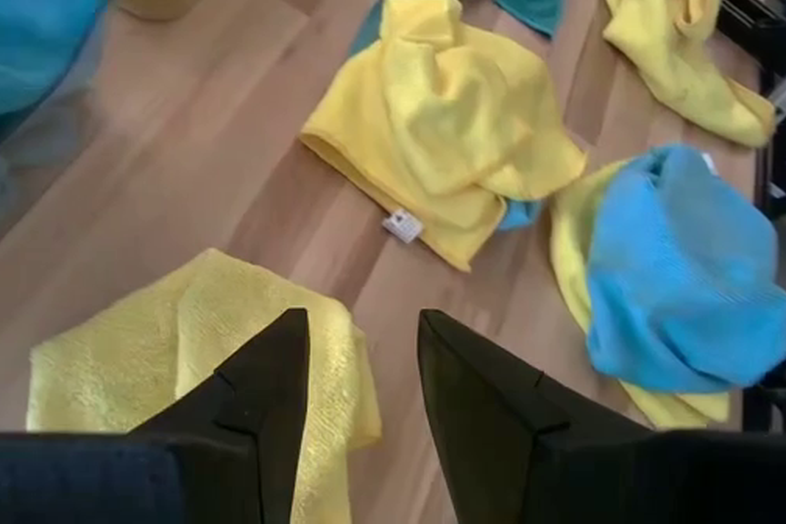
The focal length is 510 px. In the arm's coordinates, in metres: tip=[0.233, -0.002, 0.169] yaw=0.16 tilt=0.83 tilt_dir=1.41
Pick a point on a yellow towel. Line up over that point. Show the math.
Yellow towel: pixel (187, 354)
Going straight down, the gripper lands at: (232, 420)
Offset right in the picture ≈ -0.028 m
Offset up in the picture ≈ 0.027 m
Picture right, in the arm's axes = (cos(yaw), sin(yaw)) = (cos(0.16), sin(0.16)) = (0.987, 0.159)
Picture up, in the arm's axes = (-sin(yaw), cos(yaw)) = (-0.159, 0.987)
Move = offset right × picture right + offset up × picture up = -0.028 × (0.987, 0.159) + 0.027 × (-0.159, 0.987) = (-0.032, 0.022) m
Target = tip + move = (0.233, -0.002) + (-0.032, 0.022) = (0.201, 0.020) m
Length of the move = √((-0.032)² + 0.022²) = 0.039 m
Lined up to begin with (within 0.02 m)? 0.039 ≥ 0.02, so no
